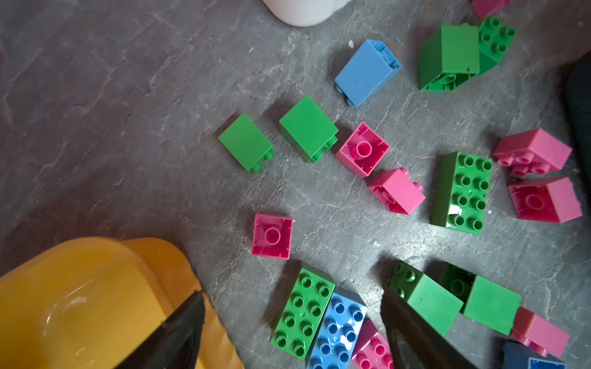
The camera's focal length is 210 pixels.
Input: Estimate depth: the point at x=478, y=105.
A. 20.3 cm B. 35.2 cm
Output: A
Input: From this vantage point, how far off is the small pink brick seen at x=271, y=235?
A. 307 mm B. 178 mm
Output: B
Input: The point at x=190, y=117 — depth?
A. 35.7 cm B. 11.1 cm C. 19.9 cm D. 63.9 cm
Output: C
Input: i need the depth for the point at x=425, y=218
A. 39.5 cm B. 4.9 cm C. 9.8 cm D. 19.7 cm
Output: D
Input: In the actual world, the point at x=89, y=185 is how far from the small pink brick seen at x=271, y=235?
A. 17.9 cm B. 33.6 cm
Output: A
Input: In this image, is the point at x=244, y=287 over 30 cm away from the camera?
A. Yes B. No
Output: B
